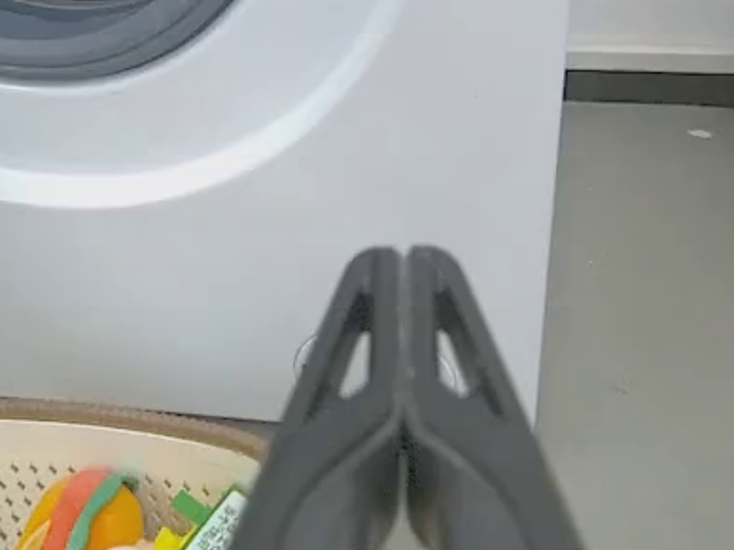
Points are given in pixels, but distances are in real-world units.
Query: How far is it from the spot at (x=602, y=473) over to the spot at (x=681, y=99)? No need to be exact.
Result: 503 mm
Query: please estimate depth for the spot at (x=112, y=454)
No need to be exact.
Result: 576 mm
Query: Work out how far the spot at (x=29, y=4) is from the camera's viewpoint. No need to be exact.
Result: 551 mm
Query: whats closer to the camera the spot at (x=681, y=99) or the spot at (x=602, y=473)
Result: the spot at (x=602, y=473)
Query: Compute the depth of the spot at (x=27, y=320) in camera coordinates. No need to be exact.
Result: 670 mm
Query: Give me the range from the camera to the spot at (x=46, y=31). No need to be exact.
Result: 535 mm
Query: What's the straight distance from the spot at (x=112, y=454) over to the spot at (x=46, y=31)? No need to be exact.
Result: 255 mm
